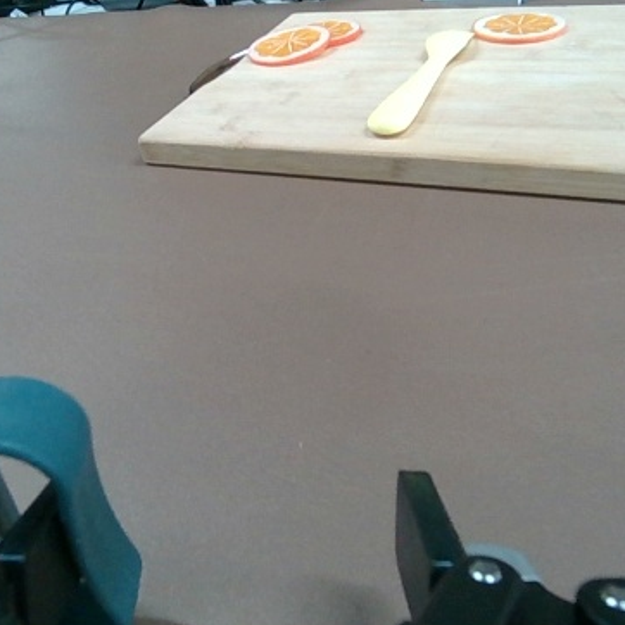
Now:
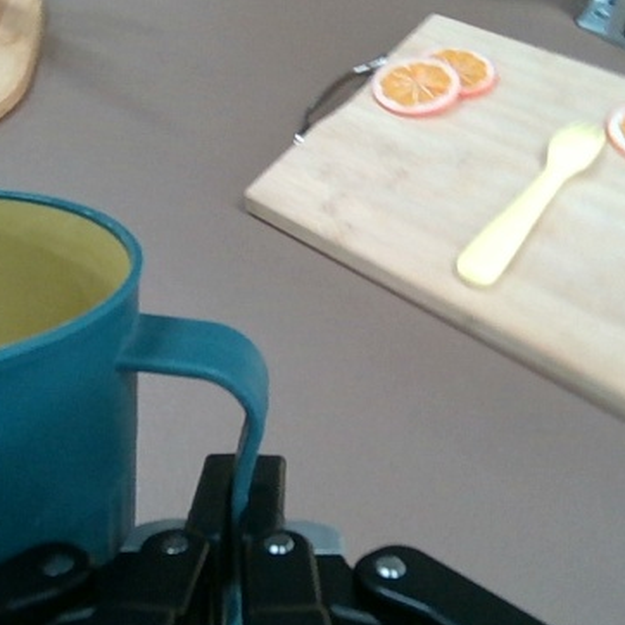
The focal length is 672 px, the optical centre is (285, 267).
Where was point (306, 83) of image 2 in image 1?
[185, 81]
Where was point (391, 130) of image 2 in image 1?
[274, 74]
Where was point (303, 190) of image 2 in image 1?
[197, 124]
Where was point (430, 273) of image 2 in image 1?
[343, 140]
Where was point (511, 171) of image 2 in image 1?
[398, 71]
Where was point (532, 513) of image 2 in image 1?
[525, 287]
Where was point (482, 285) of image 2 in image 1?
[398, 132]
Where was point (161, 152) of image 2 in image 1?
[46, 149]
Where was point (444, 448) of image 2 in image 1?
[407, 265]
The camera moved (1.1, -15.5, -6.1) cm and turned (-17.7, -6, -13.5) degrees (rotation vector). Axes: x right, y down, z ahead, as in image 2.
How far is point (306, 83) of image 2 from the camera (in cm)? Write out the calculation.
Same point in image 1: (185, 81)
Lens distortion: small
With the camera's turn undone = (185, 81) rotated by (17.7, 6, 13.5) degrees = (326, -182)
Parallax in y = -182 - 83 = -265 px
Pixels from centre = -182 - 267 = -449 px
Depth = (focal length * move down - pixels from centre * move ahead) / parallax = (672 * (-15.5) - (-449) * (-6.1)) / (-265) = (-10416 - 2738.9) / (-265) = -13154.9 / (-265) = 49.6 cm
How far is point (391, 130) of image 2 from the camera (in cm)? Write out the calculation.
Same point in image 1: (274, 74)
Lens distortion: small
With the camera's turn undone = (274, 74) rotated by (17.7, 6, 13.5) degrees = (428, -170)
Parallax in y = -170 - 130 = -300 px
Pixels from centre = -170 - 267 = -437 px
Depth = (focal length * move down - pixels from centre * move ahead) / parallax = (672 * (-15.5) - (-437) * (-6.1)) / (-300) = (-10416 - 2665.7) / (-300) = -13081.7 / (-300) = 43.6 cm
